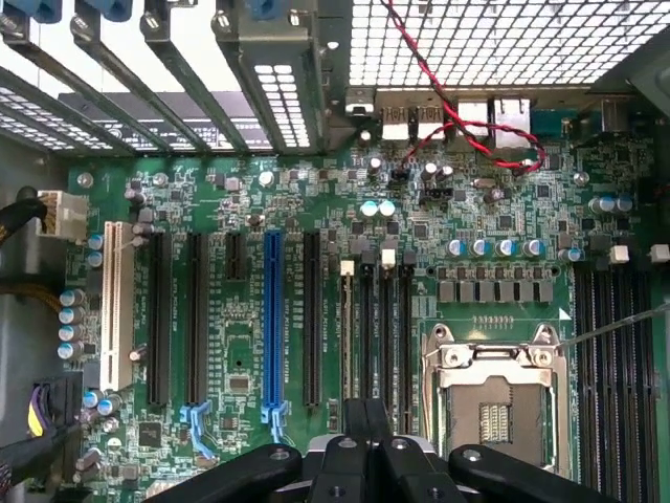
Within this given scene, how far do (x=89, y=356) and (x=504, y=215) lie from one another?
0.237 metres

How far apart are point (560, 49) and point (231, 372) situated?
0.691ft

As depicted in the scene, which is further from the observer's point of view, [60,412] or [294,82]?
[60,412]

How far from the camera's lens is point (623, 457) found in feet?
0.693

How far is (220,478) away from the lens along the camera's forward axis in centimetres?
8.2

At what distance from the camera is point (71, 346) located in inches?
8.41

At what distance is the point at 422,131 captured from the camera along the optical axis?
0.209m

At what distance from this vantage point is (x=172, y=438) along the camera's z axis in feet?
0.715

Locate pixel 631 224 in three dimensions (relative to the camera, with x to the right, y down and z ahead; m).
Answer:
(0.162, -0.017, 0.221)

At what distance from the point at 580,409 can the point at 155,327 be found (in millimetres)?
228

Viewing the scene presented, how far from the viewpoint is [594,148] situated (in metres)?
0.224

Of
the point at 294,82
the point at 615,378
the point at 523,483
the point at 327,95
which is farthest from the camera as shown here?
the point at 615,378

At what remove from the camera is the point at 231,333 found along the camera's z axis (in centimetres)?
22.1

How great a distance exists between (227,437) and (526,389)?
0.523 feet

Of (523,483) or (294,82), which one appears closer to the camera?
(523,483)

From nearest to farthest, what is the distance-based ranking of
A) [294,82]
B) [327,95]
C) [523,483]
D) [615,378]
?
[523,483], [294,82], [327,95], [615,378]

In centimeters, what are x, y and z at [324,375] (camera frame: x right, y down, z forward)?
(-0.5, 6.3, 21.9)

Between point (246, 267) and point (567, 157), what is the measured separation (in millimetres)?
185

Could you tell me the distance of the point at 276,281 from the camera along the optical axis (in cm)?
21.2

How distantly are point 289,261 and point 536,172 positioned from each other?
143mm

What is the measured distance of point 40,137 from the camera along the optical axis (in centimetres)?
19.7

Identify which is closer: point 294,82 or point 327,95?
point 294,82

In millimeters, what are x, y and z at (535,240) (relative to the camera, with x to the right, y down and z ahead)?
(105, -8, 213)
